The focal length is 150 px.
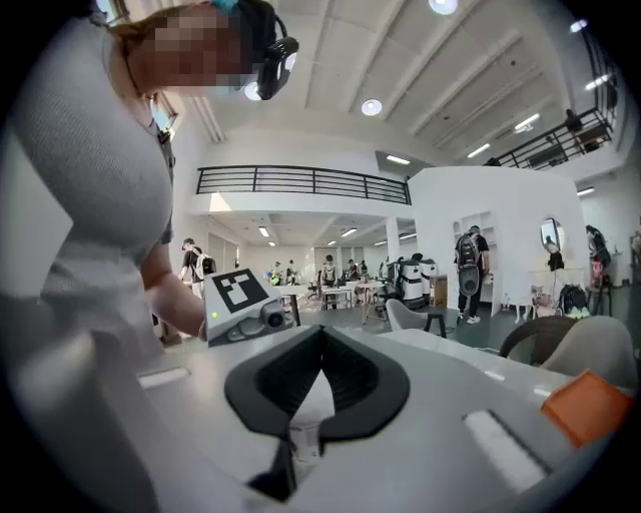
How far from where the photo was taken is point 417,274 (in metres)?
3.023

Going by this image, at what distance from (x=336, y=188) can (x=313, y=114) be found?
285.4 cm

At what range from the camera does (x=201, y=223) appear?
348.5cm

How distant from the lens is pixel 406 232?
20.482 feet

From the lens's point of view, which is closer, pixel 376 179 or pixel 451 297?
pixel 451 297

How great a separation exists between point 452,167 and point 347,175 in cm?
272.9

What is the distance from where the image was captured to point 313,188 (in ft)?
12.200

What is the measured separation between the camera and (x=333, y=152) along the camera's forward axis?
13.300 ft

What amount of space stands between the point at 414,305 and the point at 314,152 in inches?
185.08

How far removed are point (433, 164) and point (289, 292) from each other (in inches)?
280.01

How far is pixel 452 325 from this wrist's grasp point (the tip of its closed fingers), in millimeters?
2889

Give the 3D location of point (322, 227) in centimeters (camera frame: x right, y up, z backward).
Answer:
(-8.5, 83.1, -524.0)

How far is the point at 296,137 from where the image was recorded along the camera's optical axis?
12.546ft

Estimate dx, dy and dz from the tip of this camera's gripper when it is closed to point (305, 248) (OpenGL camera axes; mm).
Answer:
(-879, 181, -7100)

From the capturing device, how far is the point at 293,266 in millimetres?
7106

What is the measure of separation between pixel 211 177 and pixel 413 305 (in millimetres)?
5733

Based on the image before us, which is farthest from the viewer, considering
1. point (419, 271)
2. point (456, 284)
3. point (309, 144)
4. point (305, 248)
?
point (305, 248)

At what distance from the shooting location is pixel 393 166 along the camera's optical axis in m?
5.447

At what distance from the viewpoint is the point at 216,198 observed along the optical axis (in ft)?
9.848

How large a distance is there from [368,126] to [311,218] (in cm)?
395.4

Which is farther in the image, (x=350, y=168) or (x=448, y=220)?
(x=350, y=168)

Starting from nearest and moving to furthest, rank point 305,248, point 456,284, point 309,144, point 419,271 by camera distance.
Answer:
1. point 456,284
2. point 419,271
3. point 309,144
4. point 305,248

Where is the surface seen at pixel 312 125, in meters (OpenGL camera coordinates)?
(-0.362, 3.970, -3.951)

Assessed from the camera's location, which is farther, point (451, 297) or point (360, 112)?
point (360, 112)

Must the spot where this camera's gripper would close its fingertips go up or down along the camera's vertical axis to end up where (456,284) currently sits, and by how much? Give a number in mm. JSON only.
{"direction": "down", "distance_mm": 591}

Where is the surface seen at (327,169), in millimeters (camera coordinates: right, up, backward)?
(69, 2216, -3802)

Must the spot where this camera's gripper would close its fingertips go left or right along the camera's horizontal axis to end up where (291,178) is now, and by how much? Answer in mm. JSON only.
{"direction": "left", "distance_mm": 836}
